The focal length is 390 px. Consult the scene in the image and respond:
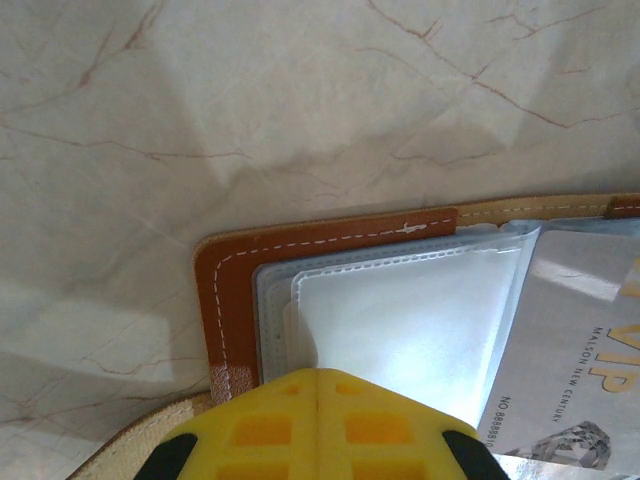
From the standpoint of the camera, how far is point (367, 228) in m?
0.082

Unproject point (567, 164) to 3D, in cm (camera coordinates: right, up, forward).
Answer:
(6.2, 1.9, 9.6)

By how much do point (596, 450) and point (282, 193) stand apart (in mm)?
135

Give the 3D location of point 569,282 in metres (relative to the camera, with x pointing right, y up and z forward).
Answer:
(0.064, -0.010, 0.098)

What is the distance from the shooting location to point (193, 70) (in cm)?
6.1

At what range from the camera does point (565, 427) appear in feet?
0.400

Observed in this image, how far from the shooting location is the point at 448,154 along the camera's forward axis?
0.083 m

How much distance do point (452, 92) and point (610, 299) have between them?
7.0 centimetres

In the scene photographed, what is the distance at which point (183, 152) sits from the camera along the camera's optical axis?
66mm

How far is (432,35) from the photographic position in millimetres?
70

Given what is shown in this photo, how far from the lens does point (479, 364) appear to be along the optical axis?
107 millimetres

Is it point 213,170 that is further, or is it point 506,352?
point 506,352

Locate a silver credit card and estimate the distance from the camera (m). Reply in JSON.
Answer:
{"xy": [591, 339], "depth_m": 0.105}

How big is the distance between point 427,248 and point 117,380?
0.073 meters

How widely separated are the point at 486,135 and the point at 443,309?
41 millimetres

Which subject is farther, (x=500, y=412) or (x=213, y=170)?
(x=500, y=412)

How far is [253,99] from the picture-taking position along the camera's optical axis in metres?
0.066
